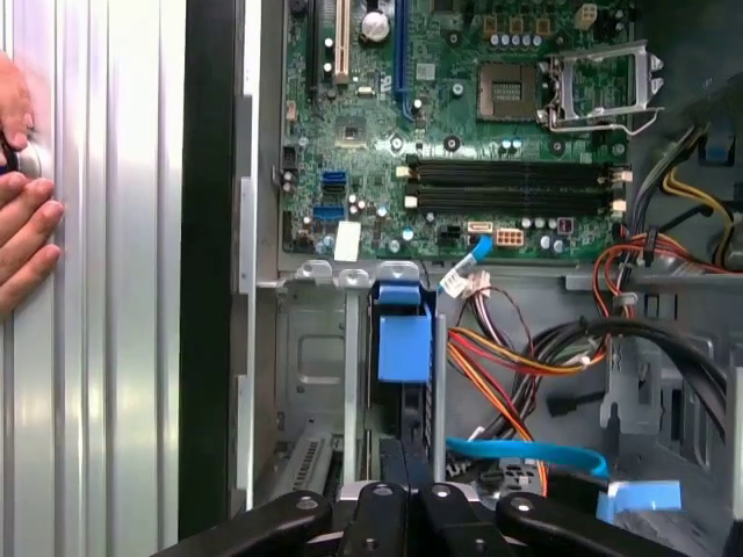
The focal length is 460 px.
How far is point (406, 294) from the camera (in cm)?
18.0
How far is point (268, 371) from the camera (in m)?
0.313
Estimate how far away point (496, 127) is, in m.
0.324
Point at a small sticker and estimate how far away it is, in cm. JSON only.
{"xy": [347, 240], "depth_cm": 26.8}
